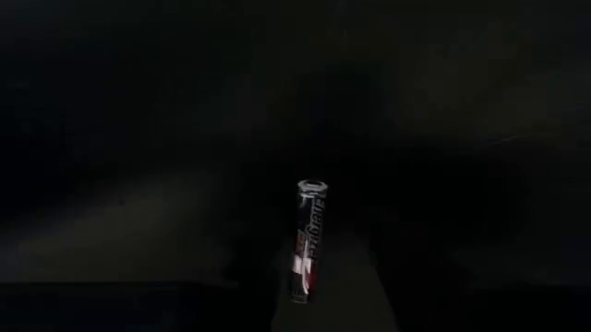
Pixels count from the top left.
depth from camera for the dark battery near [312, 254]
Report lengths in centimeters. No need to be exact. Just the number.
10
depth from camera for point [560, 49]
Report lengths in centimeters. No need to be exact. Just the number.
8
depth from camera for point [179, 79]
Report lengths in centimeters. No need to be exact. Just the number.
10
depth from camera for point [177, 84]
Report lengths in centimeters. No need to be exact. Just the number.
10
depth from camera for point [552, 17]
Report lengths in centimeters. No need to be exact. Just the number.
8
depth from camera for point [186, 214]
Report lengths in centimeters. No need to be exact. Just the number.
11
